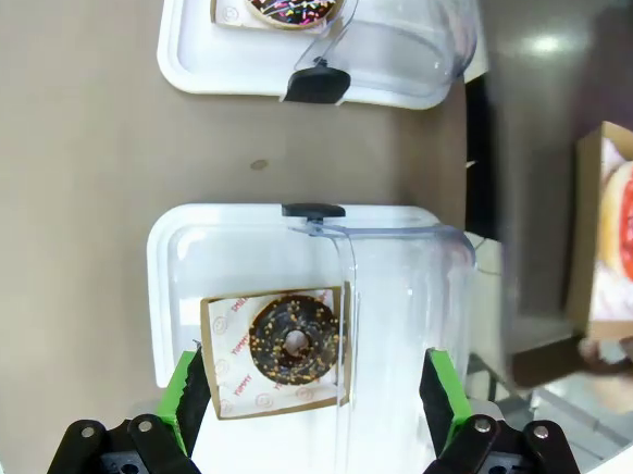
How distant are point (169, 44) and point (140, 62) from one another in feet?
0.14

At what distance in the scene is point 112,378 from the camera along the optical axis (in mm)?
364

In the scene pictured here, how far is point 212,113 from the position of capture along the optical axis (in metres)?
0.37

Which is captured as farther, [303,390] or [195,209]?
[303,390]

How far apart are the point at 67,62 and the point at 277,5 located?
226 mm

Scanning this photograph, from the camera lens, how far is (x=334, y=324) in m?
0.38

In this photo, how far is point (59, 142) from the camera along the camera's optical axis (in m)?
0.33

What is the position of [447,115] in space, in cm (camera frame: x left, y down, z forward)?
(-15.2, -14.1, 42.7)

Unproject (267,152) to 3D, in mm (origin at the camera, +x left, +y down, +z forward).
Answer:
(49, -84, 385)

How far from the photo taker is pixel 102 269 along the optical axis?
35.6cm

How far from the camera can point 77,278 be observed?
35.0 centimetres

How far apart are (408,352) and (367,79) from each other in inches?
11.89

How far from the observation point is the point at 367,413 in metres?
0.43

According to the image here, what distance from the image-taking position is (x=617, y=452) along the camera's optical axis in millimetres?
655

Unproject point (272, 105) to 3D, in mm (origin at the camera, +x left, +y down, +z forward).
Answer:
(44, -132, 382)

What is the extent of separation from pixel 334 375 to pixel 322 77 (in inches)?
11.55

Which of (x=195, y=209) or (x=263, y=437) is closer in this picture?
(x=195, y=209)

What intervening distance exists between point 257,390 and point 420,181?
287mm

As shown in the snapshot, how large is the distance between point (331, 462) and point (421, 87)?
44.3 centimetres

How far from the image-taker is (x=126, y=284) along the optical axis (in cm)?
36.2

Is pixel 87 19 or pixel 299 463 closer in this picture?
pixel 87 19
